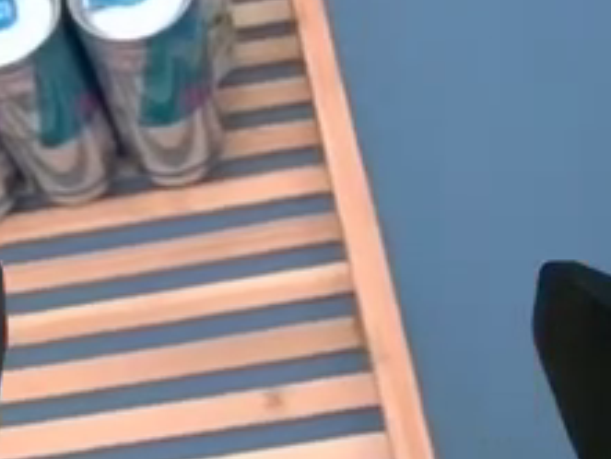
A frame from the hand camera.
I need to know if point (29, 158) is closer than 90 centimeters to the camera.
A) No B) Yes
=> B
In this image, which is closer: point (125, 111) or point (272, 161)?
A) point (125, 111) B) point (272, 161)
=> A
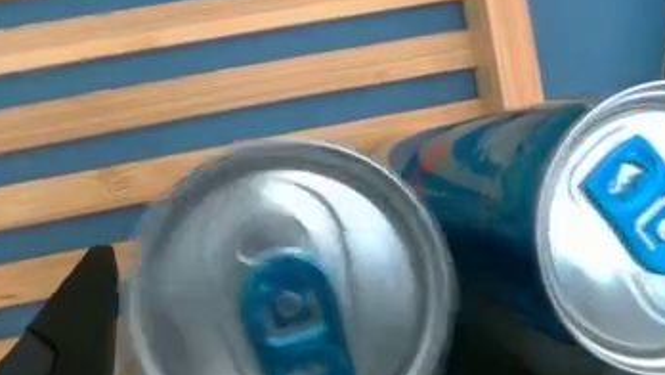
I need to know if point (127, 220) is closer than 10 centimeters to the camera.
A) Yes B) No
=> B
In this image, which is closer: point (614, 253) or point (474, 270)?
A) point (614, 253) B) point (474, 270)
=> A
